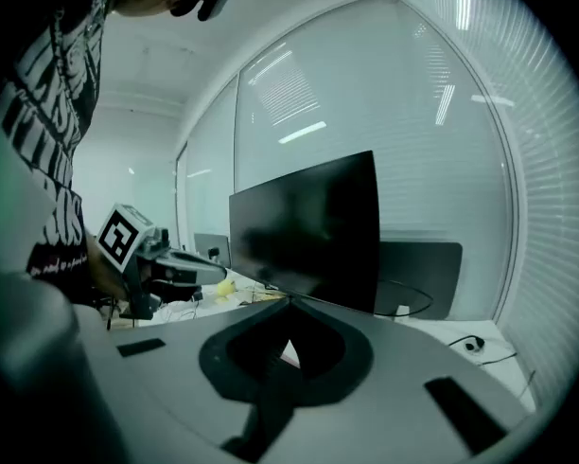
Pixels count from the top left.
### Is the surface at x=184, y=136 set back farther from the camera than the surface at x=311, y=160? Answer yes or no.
yes

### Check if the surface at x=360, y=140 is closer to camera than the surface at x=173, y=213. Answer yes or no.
yes

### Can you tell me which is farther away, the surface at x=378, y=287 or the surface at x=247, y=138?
the surface at x=247, y=138

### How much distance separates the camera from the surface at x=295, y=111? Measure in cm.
approximately 55.1cm

